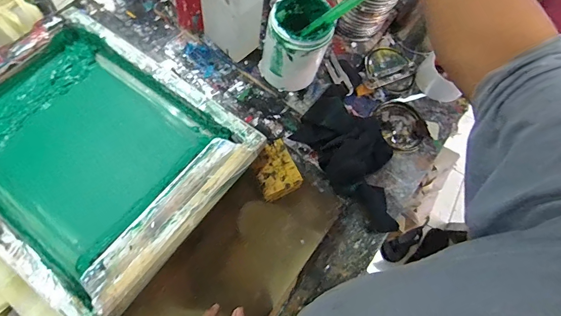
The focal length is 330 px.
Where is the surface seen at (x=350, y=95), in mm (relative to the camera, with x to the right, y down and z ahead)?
(128, -117, 632)

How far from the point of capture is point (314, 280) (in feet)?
1.716

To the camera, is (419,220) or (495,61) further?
(419,220)

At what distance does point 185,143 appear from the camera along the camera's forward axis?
54.3 cm

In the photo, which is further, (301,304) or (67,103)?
(67,103)

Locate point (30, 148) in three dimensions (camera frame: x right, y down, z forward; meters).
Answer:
(-0.416, -0.016, 0.514)

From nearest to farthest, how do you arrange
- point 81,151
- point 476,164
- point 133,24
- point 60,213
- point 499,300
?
1. point 499,300
2. point 476,164
3. point 60,213
4. point 81,151
5. point 133,24

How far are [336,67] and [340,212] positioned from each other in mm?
273

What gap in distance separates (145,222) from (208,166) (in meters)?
0.115

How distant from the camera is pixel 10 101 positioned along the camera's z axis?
1.718ft

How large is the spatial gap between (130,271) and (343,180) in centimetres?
35.9

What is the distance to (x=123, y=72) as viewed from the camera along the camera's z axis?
0.581 m

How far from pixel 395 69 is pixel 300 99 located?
205 millimetres

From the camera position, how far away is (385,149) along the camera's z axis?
1.973 feet

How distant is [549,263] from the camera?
228mm

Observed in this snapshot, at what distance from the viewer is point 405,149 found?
24.50 inches

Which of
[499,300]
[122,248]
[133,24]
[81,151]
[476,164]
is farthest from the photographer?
[133,24]

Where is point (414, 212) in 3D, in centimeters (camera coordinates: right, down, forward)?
(25.3, 10.3, 67.0)

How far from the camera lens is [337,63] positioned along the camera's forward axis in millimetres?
642

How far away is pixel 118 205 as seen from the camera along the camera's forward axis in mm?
496

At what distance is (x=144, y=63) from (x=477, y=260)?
529mm

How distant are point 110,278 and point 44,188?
0.700ft
